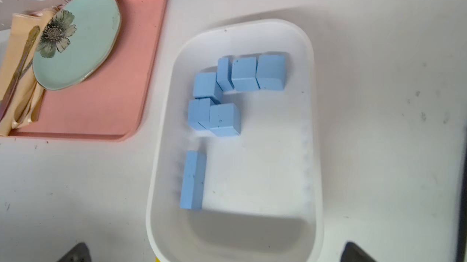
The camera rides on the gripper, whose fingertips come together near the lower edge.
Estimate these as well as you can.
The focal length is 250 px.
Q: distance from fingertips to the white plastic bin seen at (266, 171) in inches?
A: Close to 7.9 inches.
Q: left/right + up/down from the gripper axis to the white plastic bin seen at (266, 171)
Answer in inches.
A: The sideways and vertical offset from the gripper's axis to the white plastic bin seen at (266, 171) is 2.2 inches right and 3.7 inches down.
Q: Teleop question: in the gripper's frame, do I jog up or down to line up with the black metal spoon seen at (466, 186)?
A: For pointing at the black metal spoon seen at (466, 186), the required vertical shift in the end effector's frame is down.
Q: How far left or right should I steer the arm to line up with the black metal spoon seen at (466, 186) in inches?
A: For the black metal spoon seen at (466, 186): 8.7 inches right.
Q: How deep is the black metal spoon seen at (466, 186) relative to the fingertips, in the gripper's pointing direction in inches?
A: 4.3 inches forward.
